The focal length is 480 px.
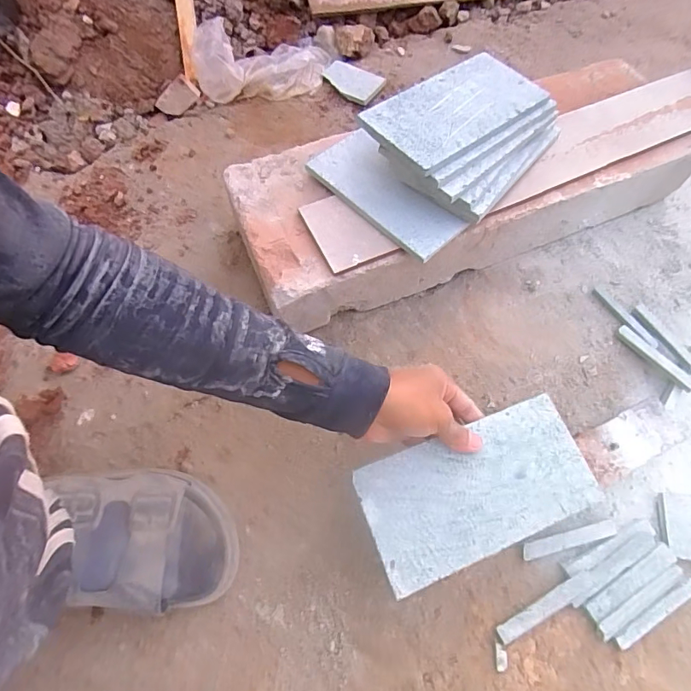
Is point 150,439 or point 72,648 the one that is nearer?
point 72,648

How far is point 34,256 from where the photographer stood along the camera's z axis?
0.282m

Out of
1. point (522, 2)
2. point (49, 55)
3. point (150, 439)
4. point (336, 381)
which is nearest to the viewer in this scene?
point (336, 381)

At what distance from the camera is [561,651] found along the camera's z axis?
44.2cm

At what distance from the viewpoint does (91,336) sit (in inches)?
12.95

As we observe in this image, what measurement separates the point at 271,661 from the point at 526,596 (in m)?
0.236

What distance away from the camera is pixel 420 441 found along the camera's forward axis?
16.84 inches

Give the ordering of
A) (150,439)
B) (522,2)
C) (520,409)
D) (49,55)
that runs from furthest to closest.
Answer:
1. (522,2)
2. (49,55)
3. (150,439)
4. (520,409)

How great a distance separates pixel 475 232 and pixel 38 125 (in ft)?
2.234

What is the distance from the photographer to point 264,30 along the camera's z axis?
79.2 centimetres

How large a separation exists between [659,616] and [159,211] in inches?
28.60

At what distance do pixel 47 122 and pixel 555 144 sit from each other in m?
0.740

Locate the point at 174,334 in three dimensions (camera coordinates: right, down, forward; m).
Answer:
(-0.117, -0.009, 0.335)

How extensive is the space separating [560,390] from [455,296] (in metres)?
0.166

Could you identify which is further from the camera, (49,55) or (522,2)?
(522,2)

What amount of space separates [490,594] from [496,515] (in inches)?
4.16

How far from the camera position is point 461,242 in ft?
1.714

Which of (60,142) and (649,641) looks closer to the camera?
(649,641)

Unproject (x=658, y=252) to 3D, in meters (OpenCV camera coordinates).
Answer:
(0.433, -0.129, 0.629)

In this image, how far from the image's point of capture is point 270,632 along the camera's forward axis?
1.475ft

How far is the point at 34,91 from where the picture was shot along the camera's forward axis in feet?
2.361

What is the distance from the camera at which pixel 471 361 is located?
1.834 feet

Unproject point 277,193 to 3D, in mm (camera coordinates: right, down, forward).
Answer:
(-77, -175, 535)
